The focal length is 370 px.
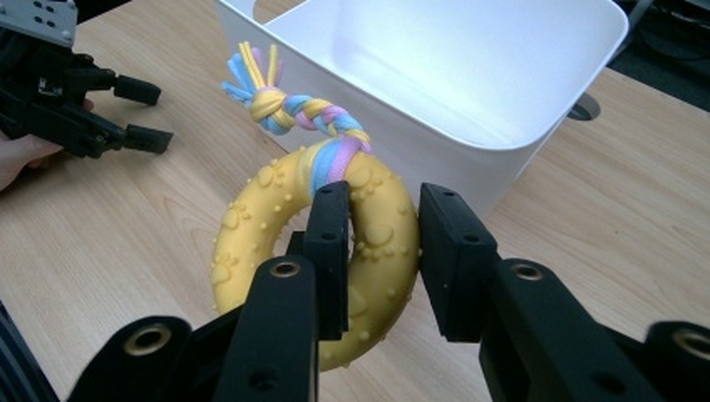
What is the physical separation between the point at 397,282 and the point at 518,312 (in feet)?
0.120

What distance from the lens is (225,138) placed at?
372 mm

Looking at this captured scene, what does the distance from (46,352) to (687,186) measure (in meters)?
0.559

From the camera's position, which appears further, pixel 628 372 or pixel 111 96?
pixel 111 96

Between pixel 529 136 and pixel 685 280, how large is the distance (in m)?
0.169

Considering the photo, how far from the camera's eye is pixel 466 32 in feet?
1.080

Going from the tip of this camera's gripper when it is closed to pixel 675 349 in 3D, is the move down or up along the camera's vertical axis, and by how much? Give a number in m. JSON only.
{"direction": "down", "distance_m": 0.016}

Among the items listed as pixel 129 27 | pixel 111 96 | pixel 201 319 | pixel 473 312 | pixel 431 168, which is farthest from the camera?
pixel 129 27

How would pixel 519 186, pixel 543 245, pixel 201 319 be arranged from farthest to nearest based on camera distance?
pixel 519 186, pixel 543 245, pixel 201 319

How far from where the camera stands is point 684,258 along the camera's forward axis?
0.303 m

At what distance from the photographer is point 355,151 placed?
11.6cm

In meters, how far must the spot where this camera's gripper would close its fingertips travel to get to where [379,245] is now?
0.018

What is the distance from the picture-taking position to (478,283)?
0.252 feet

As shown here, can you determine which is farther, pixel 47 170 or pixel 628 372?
pixel 47 170

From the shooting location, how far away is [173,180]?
345 mm

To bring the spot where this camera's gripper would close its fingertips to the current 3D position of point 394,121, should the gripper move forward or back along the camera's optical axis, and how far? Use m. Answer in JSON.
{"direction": "forward", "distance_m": 0.081}

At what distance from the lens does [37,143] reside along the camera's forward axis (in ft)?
0.999

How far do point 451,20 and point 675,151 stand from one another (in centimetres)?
26.3

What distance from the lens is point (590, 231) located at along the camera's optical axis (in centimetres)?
31.6

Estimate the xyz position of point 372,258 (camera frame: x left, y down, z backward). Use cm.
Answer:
(-0.5, 1.5, -9.5)

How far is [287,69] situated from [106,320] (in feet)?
0.761

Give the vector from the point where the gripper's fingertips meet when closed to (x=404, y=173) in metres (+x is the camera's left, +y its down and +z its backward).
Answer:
(-0.022, -0.024, -0.115)

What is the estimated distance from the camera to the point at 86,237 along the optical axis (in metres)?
0.313

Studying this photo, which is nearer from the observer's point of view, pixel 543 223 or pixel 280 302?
pixel 280 302

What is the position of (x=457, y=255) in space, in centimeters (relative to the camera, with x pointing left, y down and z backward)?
(-2.1, 1.1, -7.5)

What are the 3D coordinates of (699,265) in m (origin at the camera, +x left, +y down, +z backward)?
(-0.285, 0.054, -0.300)

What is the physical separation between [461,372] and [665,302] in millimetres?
175
